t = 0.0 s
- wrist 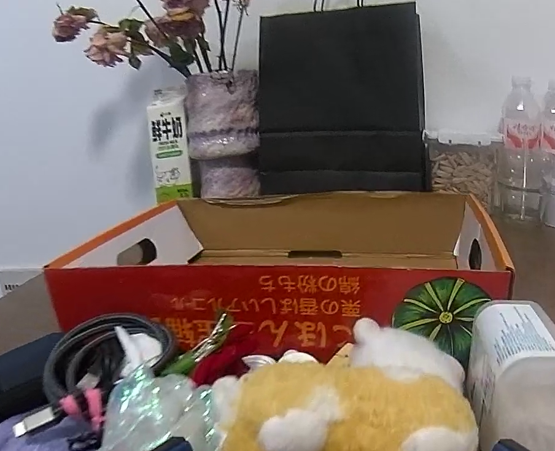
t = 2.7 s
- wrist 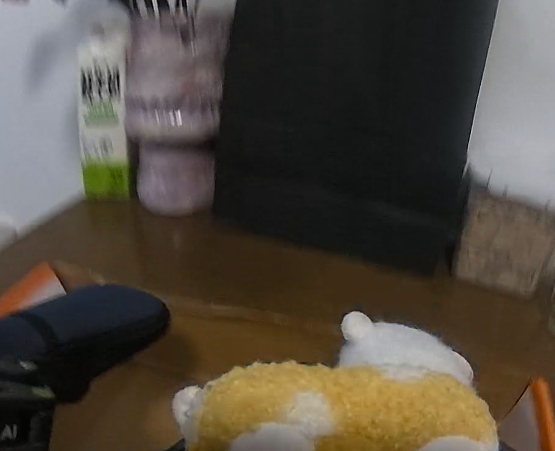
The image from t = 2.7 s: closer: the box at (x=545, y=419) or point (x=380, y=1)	box at (x=545, y=419)
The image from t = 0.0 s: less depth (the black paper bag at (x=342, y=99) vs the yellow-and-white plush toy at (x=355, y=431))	yellow-and-white plush toy
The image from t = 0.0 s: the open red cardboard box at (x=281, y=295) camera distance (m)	0.27
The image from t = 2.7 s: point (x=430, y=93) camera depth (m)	0.39
